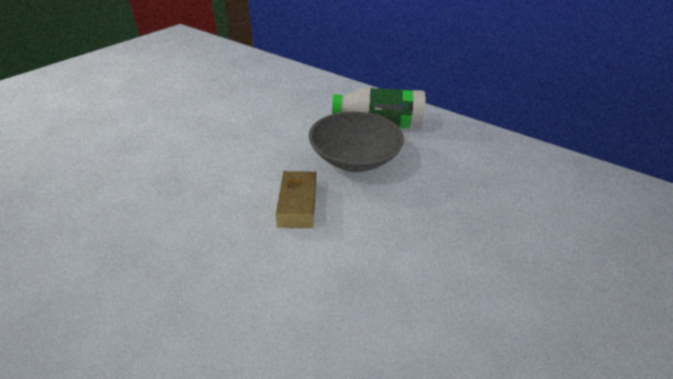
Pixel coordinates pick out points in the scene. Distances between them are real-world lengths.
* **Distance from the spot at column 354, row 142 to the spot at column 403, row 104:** 8.1 cm
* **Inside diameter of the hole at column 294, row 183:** 1.8 cm
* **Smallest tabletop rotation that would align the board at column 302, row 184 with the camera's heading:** 1°
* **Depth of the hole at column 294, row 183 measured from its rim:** 0.5 cm
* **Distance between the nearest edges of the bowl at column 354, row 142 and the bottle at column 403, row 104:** 1.1 cm
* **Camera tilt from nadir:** 49°
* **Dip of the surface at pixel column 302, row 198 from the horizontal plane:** 0°
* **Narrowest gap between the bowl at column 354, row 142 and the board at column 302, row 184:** 1.6 cm
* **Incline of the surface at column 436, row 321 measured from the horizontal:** 0°
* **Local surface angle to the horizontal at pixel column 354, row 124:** 51°
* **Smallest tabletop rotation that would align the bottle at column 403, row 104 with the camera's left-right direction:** 4°
